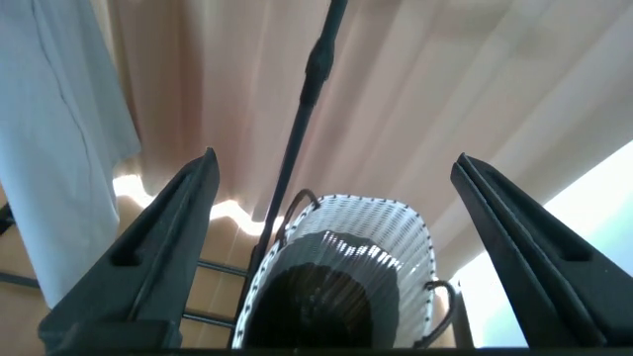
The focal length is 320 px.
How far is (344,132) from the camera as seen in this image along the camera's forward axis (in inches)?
35.53

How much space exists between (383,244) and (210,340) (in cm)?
55.8

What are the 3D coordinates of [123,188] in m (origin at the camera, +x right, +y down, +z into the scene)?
(-0.673, 0.031, 1.090)

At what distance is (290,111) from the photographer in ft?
2.80

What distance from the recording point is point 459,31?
0.70 metres

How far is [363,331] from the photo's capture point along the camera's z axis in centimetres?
91.0

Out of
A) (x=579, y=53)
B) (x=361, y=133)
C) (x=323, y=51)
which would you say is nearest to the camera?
(x=323, y=51)

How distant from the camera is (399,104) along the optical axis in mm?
827

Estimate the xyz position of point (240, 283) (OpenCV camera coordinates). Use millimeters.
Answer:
(-247, 334, 1020)

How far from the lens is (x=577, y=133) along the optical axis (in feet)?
2.46

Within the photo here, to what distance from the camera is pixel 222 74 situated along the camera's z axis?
0.80 meters

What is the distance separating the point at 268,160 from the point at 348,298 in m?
0.49

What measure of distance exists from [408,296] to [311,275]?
353 millimetres

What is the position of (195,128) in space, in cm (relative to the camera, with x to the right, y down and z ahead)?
(-35.7, -14.9, 92.6)

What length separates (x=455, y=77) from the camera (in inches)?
29.79

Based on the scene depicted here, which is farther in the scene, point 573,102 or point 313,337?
point 313,337

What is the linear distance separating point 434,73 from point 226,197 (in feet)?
2.57

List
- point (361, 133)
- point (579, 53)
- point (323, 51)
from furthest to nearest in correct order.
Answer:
point (361, 133)
point (579, 53)
point (323, 51)

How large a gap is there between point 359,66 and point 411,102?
16.7 centimetres

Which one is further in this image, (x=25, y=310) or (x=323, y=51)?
(x=25, y=310)

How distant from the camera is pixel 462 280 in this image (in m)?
1.14

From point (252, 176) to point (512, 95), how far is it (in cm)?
76.4

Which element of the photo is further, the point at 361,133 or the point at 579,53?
the point at 361,133
